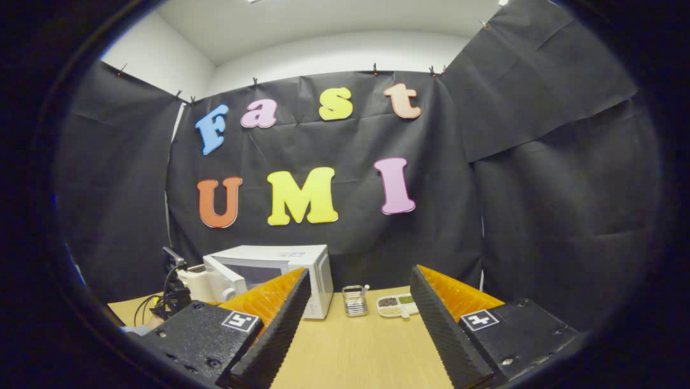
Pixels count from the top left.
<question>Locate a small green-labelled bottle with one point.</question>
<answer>not in this picture</answer>
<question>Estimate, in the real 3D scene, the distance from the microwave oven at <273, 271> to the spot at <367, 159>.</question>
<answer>70.4 cm</answer>
